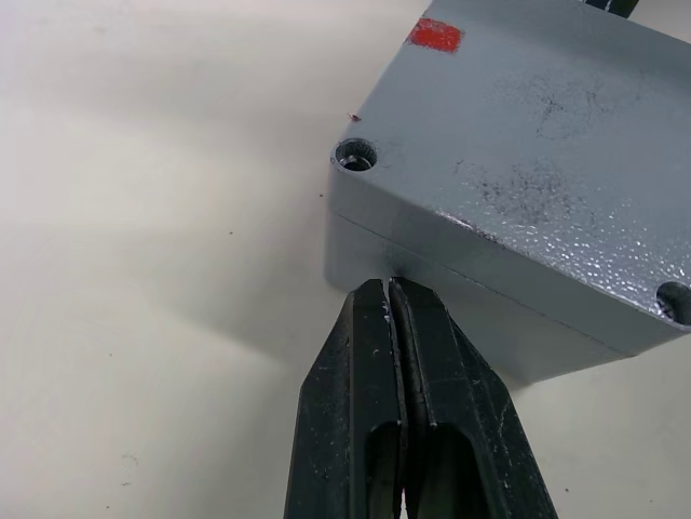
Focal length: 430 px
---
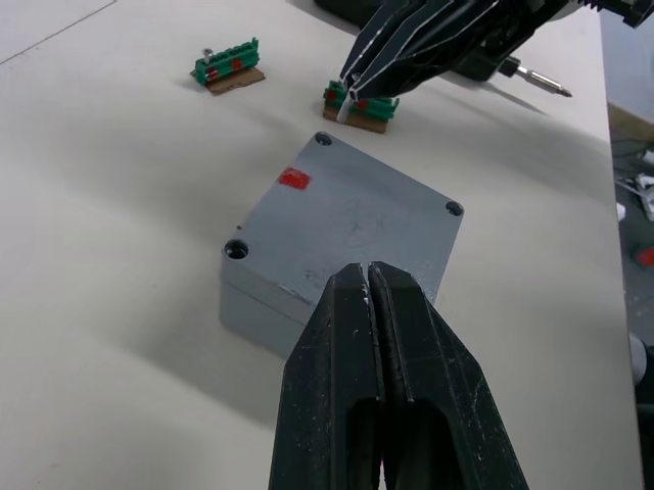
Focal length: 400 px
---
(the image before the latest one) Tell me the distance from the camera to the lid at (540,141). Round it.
0.08 meters
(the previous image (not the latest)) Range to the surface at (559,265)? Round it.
0.07 meters
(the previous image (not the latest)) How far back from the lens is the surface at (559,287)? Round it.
0.08 meters
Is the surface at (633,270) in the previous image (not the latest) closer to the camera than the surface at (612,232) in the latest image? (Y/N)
Y
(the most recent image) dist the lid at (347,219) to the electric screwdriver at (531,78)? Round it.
0.29 meters
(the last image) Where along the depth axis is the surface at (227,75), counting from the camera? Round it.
0.25 meters
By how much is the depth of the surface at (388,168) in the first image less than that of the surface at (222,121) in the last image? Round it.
0.16 meters
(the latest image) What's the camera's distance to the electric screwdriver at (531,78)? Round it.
0.34 meters
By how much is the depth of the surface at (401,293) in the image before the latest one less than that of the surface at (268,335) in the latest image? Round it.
0.06 meters
